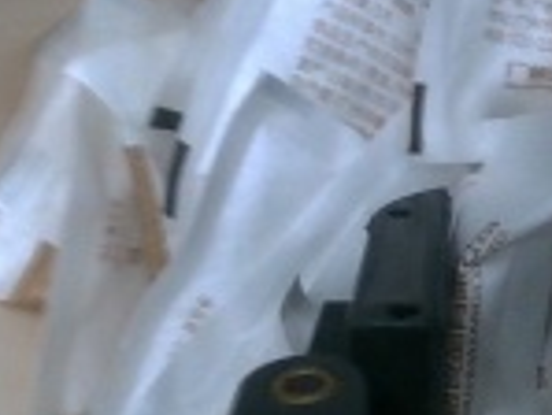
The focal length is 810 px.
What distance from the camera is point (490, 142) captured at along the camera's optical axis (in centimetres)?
8.9

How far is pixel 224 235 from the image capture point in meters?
0.09

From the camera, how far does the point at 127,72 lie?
4.50 inches

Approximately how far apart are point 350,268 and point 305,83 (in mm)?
30

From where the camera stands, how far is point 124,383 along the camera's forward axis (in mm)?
95

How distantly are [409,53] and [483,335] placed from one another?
0.151 ft

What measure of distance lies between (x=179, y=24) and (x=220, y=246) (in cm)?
3.9

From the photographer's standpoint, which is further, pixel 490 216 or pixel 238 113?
pixel 238 113

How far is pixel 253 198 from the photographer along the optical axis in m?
0.10

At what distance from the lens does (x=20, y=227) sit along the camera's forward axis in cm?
13.4

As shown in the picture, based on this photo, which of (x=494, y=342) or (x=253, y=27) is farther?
(x=253, y=27)

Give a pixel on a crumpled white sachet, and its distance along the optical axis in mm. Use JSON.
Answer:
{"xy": [535, 179], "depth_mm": 83}

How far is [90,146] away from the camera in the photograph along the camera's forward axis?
0.12 meters

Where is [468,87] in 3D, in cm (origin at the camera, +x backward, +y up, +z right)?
(-9.4, 1.4, 2.3)

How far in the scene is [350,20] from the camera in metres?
0.11

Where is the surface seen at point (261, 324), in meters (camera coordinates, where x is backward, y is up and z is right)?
(-0.093, -0.013, -0.001)
